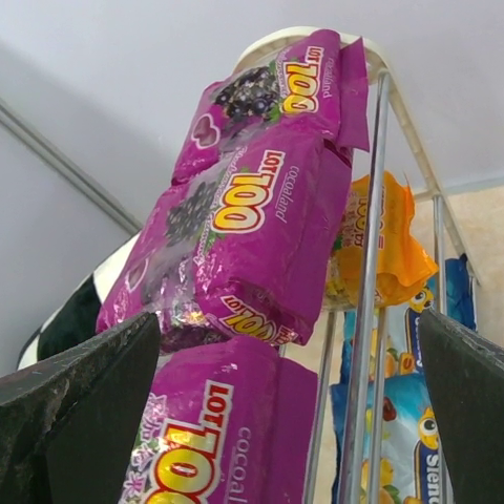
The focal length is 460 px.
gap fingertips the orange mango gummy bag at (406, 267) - 27.7cm.
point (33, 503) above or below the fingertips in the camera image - Below.
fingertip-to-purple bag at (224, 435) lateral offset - Left by 2.7cm.
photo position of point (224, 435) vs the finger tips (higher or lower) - Lower.
